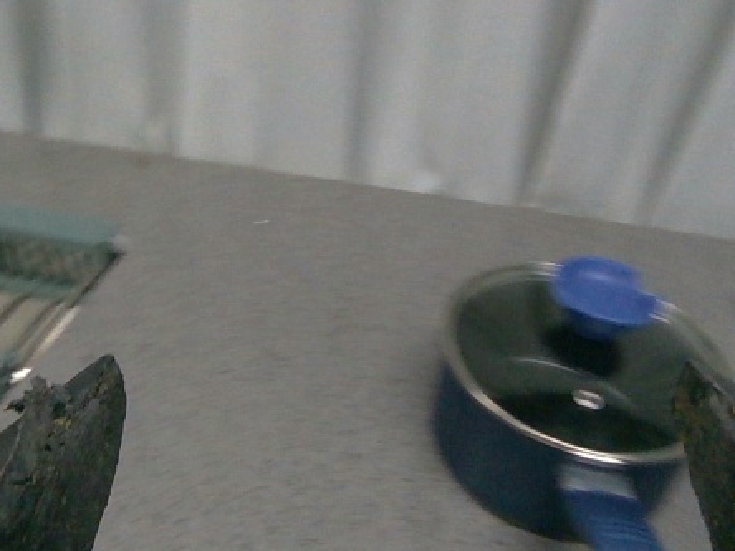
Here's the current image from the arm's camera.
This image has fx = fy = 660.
Lining my fingers up with the pot at (568, 361) takes a sideways move of 0.134 m to the right.
From the viewpoint of this photo, the pot at (568, 361) is 0.398 m away.
